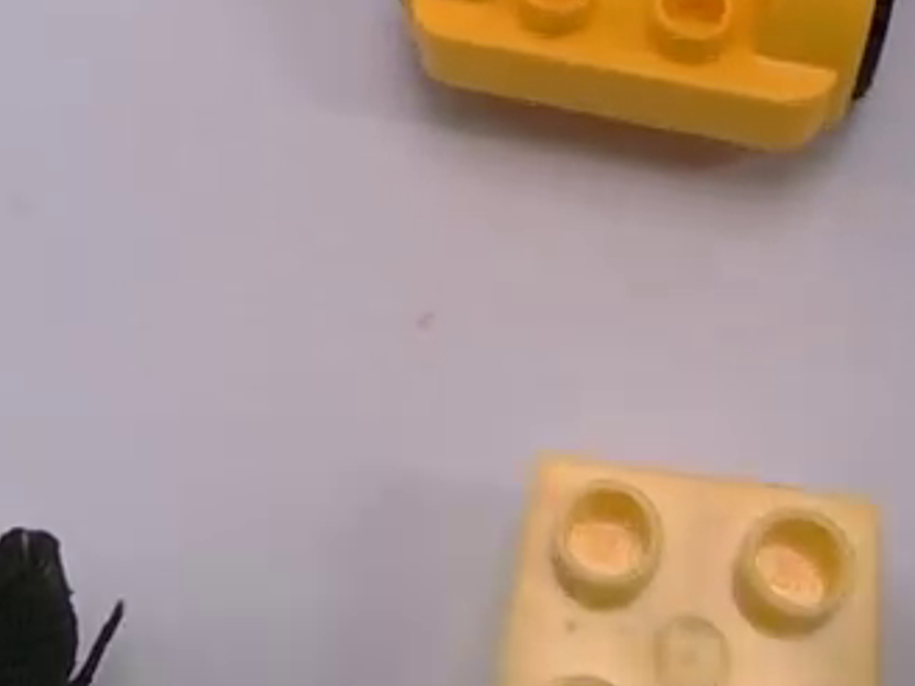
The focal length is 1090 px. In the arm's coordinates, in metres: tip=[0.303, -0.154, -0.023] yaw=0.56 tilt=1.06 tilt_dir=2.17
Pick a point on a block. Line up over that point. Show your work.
Block: at (690, 651)
Where the gripper would land: (565, 598)
Error right in the image: about 0.010 m
Error up in the image: about -0.005 m
Image right, in the arm's axes = (cos(yaw), sin(yaw)) = (cos(0.56), sin(0.56)) = (0.847, 0.531)
Image up, in the arm's axes = (-sin(yaw), cos(yaw)) = (-0.531, 0.847)
Move = error right * image right + error up * image up = 0.010 * (0.847, 0.531) + (-0.005) * (-0.531, 0.847) = (0.011, 0.001) m
Target = tip + move = (0.303, -0.154) + (0.011, 0.001) = (0.314, -0.153) m
Length of the move = sqrt(0.011^2 + 0.001^2) = 0.011 m
Lined up to begin with (within 0.02 m)? 0.011 < 0.02, so yes
